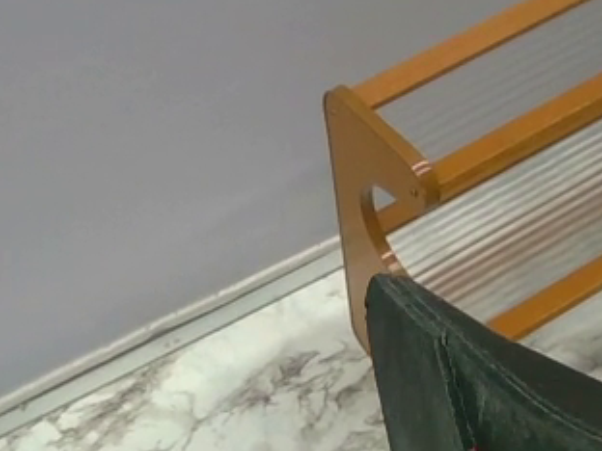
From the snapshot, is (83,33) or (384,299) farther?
(83,33)

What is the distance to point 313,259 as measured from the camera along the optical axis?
0.79 meters

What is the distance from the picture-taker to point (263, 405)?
69.2cm

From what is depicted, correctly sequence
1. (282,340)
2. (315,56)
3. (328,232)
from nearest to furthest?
(315,56), (282,340), (328,232)

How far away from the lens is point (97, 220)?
0.64 metres

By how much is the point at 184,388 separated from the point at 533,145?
0.40 metres

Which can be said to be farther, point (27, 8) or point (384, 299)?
point (27, 8)

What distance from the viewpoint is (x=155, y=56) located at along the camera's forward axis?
55.9cm

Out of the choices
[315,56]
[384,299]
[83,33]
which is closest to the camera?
[384,299]

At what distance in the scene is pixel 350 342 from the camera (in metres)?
0.72

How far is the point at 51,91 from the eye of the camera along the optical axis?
53.4cm

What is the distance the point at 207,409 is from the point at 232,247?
0.516 feet

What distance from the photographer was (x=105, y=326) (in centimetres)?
73.3

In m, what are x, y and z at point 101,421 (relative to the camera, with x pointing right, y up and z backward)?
(-0.188, -0.184, -0.698)

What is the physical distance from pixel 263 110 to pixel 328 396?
0.856 feet

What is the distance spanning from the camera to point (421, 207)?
449 mm

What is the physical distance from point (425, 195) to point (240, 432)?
1.099 ft

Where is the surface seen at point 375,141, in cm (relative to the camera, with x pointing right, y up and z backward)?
(4.3, 5.1, -46.4)

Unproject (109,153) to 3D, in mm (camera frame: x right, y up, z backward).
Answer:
(-155, 58, -596)

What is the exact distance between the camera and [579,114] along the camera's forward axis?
1.548ft

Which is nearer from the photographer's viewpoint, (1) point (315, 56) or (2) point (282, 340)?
(1) point (315, 56)

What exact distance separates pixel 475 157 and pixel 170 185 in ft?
0.96

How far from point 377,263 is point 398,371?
43.8 centimetres
